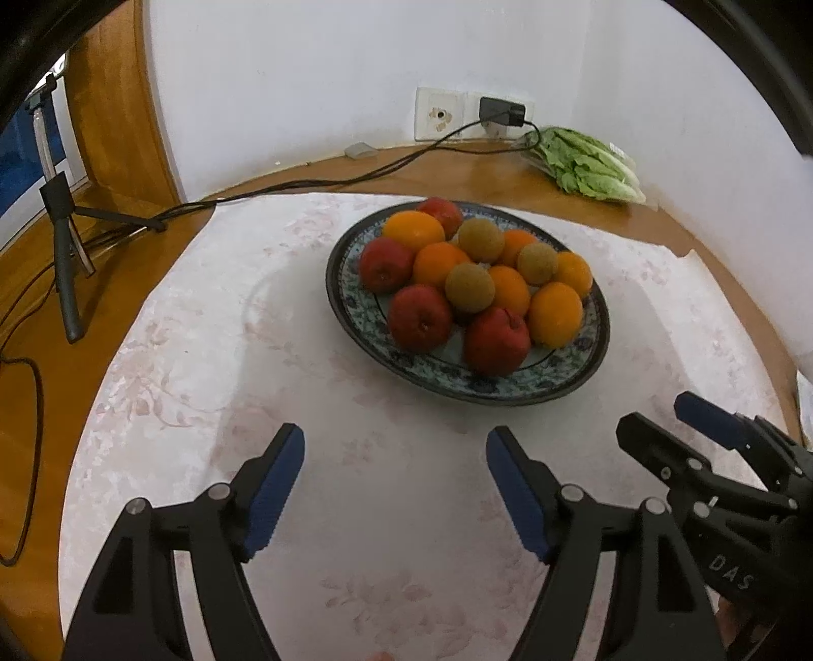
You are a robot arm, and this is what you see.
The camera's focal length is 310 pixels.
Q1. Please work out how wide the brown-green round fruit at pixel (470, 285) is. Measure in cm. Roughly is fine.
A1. I'd say 2 centimeters.

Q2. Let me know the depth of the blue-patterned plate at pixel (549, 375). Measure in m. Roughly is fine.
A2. The blue-patterned plate at pixel (549, 375) sits about 0.14 meters away.

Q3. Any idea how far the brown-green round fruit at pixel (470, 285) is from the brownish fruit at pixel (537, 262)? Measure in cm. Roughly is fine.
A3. My estimate is 5 centimeters.

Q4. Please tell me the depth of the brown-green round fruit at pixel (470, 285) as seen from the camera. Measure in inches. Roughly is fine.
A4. About 5 inches from the camera.

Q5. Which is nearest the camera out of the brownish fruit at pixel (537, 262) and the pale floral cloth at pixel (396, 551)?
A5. Looks like the pale floral cloth.

